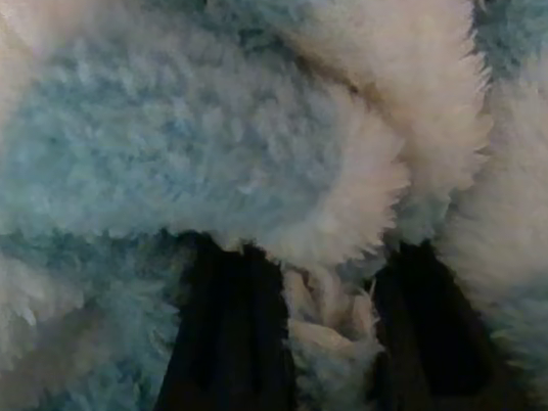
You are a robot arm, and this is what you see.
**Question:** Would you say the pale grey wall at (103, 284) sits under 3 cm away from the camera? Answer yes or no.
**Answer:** I can't tell, because I don't see any pale grey wall.

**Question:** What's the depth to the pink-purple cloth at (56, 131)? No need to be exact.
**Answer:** I can't tell, because I don't see any pink-purple cloth.

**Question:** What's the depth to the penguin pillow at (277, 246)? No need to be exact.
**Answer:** I don't see the penguin pillow anywhere in the frame.

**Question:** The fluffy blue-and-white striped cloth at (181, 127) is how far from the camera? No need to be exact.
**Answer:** ~8 cm

